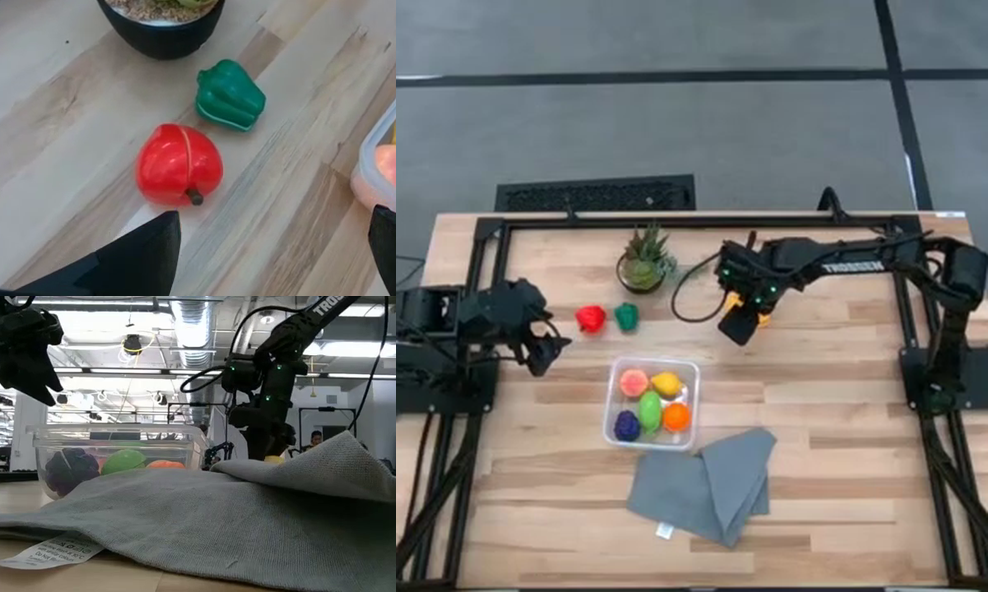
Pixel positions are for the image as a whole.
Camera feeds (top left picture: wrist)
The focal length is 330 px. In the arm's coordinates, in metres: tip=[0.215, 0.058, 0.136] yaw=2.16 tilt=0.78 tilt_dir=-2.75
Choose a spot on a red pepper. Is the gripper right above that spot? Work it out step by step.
Red pepper: pixel (179, 165)
Going straight down, the gripper lands at: (220, 270)
Offset right in the picture ≈ -0.034 m
Offset up in the picture ≈ 0.059 m
Picture right, in the arm's axes = (cos(yaw), sin(yaw)) = (cos(2.16), sin(2.16)) = (-0.556, 0.831)
Picture up, in the arm's axes = (-sin(yaw), cos(yaw)) = (-0.831, -0.556)
Move = offset right × picture right + offset up × picture up = -0.034 × (-0.556, 0.831) + 0.059 × (-0.831, -0.556) = (-0.030, -0.061) m
New position = tip + move = (0.215, 0.058) + (-0.030, -0.061) = (0.185, -0.003) m
Distance to move = √((-0.030)² + (-0.061)²) = 0.068 m
Lined up (within 0.02 m)? 0.068 ≥ 0.02, so no
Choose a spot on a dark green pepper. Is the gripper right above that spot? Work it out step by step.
Dark green pepper: pixel (230, 93)
Going straight down, the gripper lands at: (220, 270)
Offset right in the picture ≈ -0.001 m
Offset up in the picture ≈ 0.123 m
Picture right, in the arm's axes = (cos(yaw), sin(yaw)) = (cos(2.16), sin(2.16)) = (-0.556, 0.831)
Picture up, in the arm's axes = (-sin(yaw), cos(yaw)) = (-0.831, -0.556)
Move = offset right × picture right + offset up × picture up = -0.001 × (-0.556, 0.831) + 0.123 × (-0.831, -0.556) = (-0.102, -0.069) m
New position = tip + move = (0.215, 0.058) + (-0.102, -0.069) = (0.113, -0.011) m
Distance to move = √((-0.102)² + (-0.069)²) = 0.123 m
Lined up (within 0.02 m)? 0.123 ≥ 0.02, so no
